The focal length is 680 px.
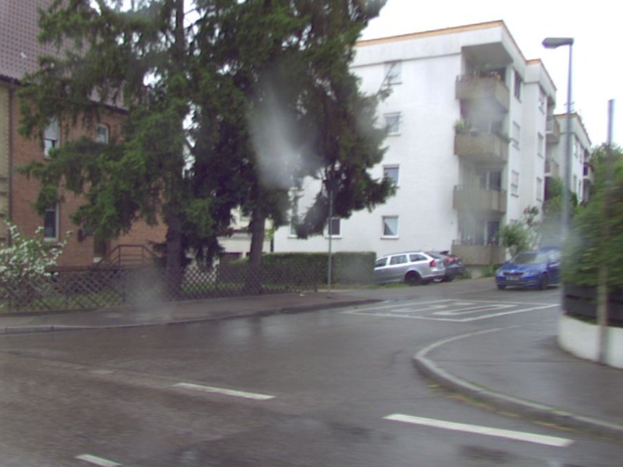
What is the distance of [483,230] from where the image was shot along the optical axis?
141 ft

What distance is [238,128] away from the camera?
17023mm

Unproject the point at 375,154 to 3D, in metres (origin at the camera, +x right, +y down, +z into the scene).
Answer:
(1.83, -2.27, 20.81)

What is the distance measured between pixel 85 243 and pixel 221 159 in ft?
33.0

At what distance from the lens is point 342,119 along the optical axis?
19894 mm

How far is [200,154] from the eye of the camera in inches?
696

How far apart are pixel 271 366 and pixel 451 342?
3.79 m

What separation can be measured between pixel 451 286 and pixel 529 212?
10.9 meters

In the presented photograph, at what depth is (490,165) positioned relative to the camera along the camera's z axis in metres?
39.7

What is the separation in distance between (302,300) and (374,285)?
9.42 meters

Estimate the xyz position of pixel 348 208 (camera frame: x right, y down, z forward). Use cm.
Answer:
(112, -75, 2205)

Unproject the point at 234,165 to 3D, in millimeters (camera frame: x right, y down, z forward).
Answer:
(-2064, -1753, 18131)

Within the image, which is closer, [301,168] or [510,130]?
[301,168]

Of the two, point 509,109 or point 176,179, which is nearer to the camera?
point 176,179

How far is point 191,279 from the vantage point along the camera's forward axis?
18.3 m

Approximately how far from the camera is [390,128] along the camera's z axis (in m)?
21.3

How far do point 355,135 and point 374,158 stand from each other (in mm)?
1236

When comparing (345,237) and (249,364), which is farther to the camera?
(345,237)

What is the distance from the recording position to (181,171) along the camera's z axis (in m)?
16.6

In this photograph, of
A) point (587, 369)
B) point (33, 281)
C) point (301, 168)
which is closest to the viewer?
point (587, 369)

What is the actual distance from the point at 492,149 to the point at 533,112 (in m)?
9.50

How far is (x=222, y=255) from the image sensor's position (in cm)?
2296

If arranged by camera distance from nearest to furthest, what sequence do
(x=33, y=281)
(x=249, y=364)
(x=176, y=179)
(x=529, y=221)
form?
(x=249, y=364)
(x=176, y=179)
(x=33, y=281)
(x=529, y=221)
